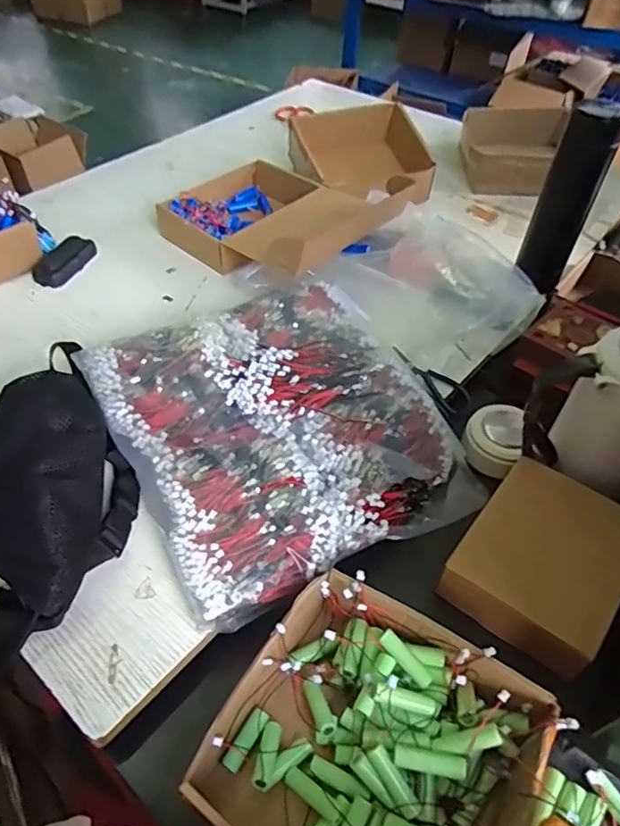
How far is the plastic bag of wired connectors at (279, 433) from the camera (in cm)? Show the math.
Endpoints: (114, 340), (251, 620)
Actual size ≈ 33.2 cm
Apparent size = √((251 - 114)² + (620 - 340)²) = 312 px
Focal length ≈ 560 px
Distance from the camera = focal length · actual size / apparent size = 560 · 33.2 / 312 = 59.6 cm
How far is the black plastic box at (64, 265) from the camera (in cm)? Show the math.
Endpoints: (37, 283), (89, 239)
Actual size ≈ 10.1 cm
Apparent size = √((89 - 37)² + (283 - 239)²) = 68 px
Distance from the camera = focal length · actual size / apparent size = 560 · 10.1 / 68 = 83.2 cm
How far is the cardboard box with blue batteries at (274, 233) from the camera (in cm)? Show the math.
Endpoints: (157, 204), (397, 216)
Actual size ≈ 35.0 cm
Apparent size = √((397 - 157)² + (216 - 204)²) = 240 px
Distance from the camera = focal length · actual size / apparent size = 560 · 35.0 / 240 = 81.7 cm
